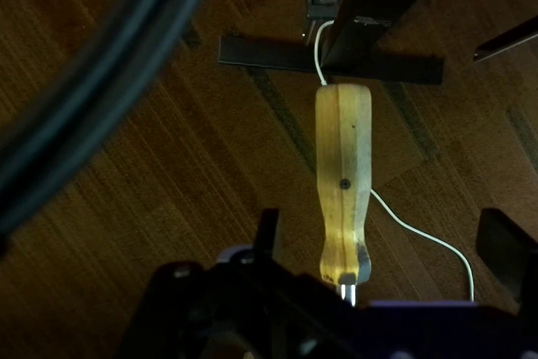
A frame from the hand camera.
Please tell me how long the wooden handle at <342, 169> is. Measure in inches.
4.9 inches
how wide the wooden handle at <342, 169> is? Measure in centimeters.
3.5 centimeters
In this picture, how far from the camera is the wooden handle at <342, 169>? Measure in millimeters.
225 millimeters
